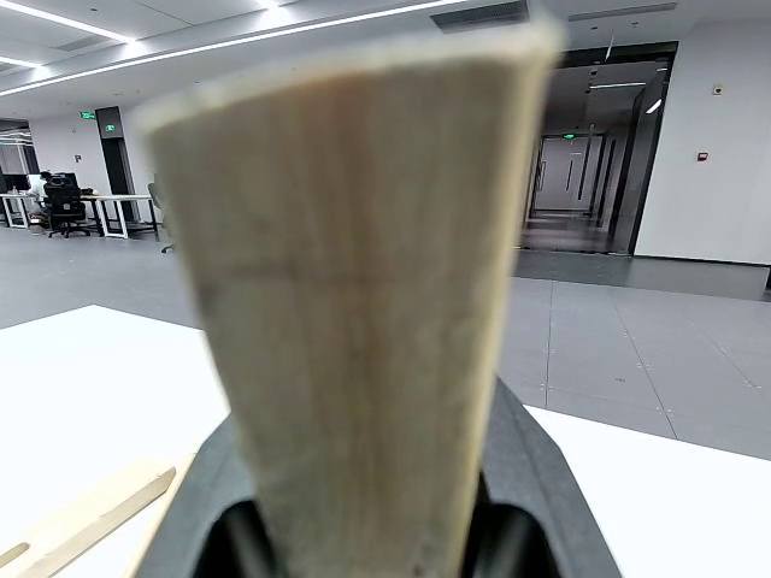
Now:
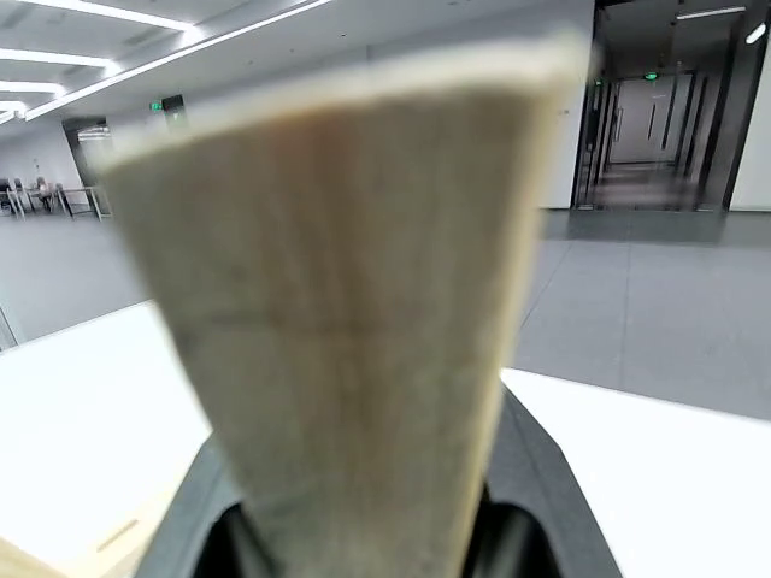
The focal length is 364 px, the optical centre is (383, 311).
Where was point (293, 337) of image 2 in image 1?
moved
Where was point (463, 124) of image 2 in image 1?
on the gripper
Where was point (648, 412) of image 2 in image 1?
[570, 423]
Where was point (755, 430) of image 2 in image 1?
[662, 438]
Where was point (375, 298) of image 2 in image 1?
moved
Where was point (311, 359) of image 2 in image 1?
moved
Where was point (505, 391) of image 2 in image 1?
on the gripper
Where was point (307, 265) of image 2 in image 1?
moved
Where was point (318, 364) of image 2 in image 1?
moved
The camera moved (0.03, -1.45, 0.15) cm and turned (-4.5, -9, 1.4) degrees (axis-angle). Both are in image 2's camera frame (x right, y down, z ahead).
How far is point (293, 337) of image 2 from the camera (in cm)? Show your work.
Same point in image 1: it moved, so can't triangulate
Depth ≈ 5.0 cm
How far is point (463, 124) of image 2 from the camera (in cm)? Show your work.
Same point in image 1: it moves with the camera, so can't triangulate
Depth ≈ 4.2 cm
